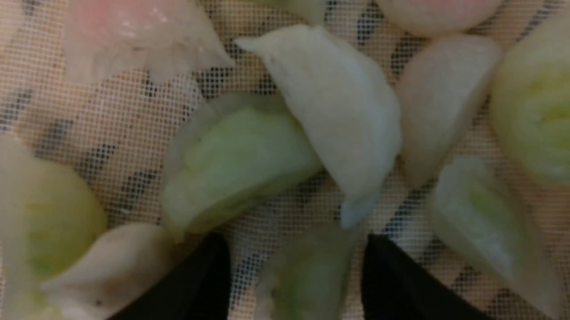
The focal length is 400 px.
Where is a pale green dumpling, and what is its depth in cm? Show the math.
Pixel: (310, 275)
Opposite edges: (265, 264), (347, 280)
Apparent size = sqrt((347 - 265)**2 + (280 - 264)**2) = 84 px
Real size ~ 2.3 cm
Distance = focal length * real size / apparent size = 400 * 2.3 / 84 = 11.0 cm
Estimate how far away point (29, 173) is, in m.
0.10
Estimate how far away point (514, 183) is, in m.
0.12
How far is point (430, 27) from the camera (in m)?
0.11
